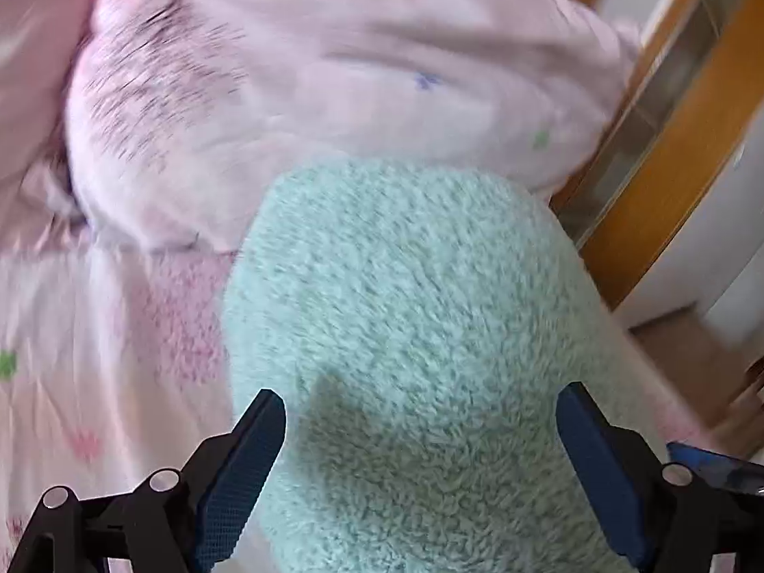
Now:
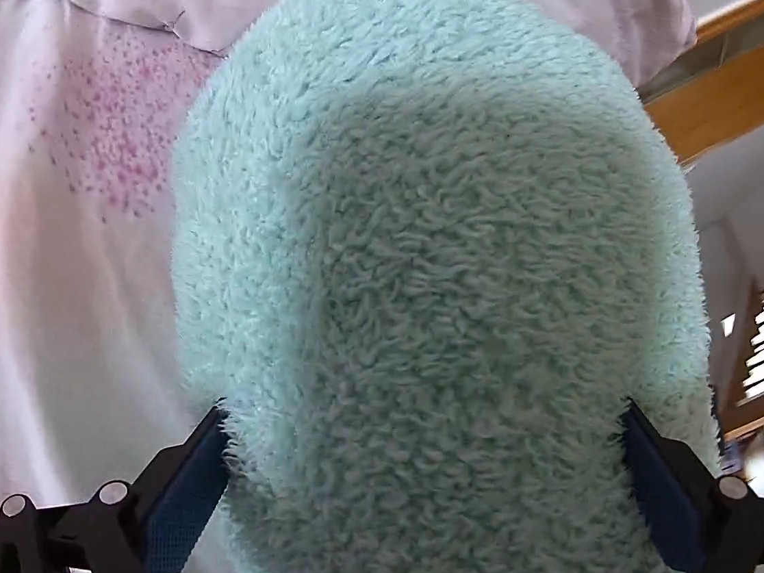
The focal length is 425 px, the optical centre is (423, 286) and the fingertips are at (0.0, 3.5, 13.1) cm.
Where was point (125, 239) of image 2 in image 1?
[198, 399]
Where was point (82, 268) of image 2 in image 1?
[171, 420]
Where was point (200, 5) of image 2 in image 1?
[208, 225]
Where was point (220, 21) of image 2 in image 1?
[226, 230]
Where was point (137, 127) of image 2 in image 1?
[191, 323]
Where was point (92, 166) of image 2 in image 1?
[166, 356]
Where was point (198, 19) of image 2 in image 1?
[211, 234]
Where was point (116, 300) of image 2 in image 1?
[197, 434]
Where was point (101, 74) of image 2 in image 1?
[156, 293]
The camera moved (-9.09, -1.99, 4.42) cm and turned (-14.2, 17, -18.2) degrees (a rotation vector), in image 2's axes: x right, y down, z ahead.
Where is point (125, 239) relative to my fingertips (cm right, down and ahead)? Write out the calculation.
Same point in image 1: (198, 399)
Lens distortion: significant, but it mostly cancels in the depth
With the camera's turn undone = (198, 399) rotated by (14.2, -17, 18.2) degrees = (-7, 191)
Shift in x = -7 - 125 = -132 px
Pixels from centre = -7 - 423 = -430 px
Depth = (focal length × move right - pixels from centre × move ahead) / shift = (425 × (-9.09) - (-430) × 4.42) / (-132) = (-3863.25 - (-1900.6)) / (-132) = -1962.65 / (-132) = 14.9 cm
Right of the camera ≈ -12.8 cm
Down from the camera ≈ -2.0 cm
From the fingertips = (right, down, depth) - fingertips = (-12.8, -2.0, 14.9) - (0.0, 3.5, 13.1) = (-12.8, -5.5, 1.8) cm
Between the fingers? no
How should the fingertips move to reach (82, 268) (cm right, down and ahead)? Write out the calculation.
Same point in image 1: (171, 420)
Lens distortion: significant, but it mostly cancels in the depth
With the camera's turn undone = (171, 420) rotated by (14.2, -17, 18.2) degrees = (-53, 204)
Shift in x = -53 - 82 = -135 px
Pixels from centre = -53 - 423 = -476 px
Depth = (focal length × move right - pixels from centre × move ahead) / shift = (425 × (-9.09) - (-476) × 4.42) / (-135) = (-3863.25 - (-2103.92)) / (-135) = -1759.33 / (-135) = 13.0 cm
Right of the camera ≈ -13.7 cm
Down from the camera ≈ -0.7 cm
From the fingertips = (right, down, depth) - fingertips = (-13.7, -0.7, 13.0) - (0.0, 3.5, 13.1) = (-13.7, -4.2, -0.1) cm
Between the fingers? no
